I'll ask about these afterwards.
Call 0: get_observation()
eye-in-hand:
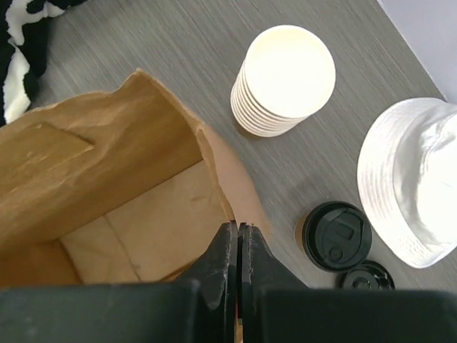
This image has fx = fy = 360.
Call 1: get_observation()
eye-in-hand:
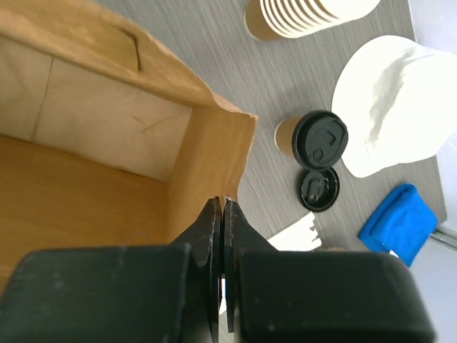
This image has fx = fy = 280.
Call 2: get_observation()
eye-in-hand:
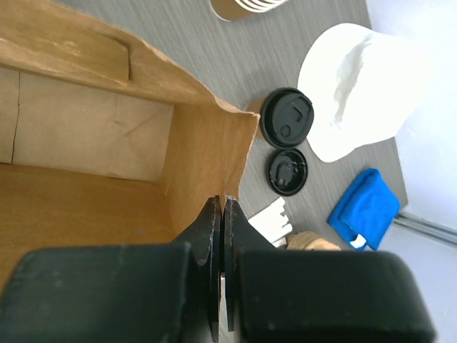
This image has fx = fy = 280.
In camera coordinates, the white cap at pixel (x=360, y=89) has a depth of 17.3 inches.
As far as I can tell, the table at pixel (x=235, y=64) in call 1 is 17.1 inches from the camera.
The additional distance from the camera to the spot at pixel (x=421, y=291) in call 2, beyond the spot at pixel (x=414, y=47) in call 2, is 4.9 inches.
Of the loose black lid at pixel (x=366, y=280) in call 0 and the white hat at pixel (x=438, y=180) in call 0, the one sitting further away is the loose black lid.
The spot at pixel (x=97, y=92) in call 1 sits 14.2 inches from the camera.
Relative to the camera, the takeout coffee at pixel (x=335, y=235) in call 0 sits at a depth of 16.4 inches.
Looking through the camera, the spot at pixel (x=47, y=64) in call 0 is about 19.9 inches away.
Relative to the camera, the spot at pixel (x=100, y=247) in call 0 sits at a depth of 18.0 inches.
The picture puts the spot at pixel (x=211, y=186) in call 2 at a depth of 6.9 inches.
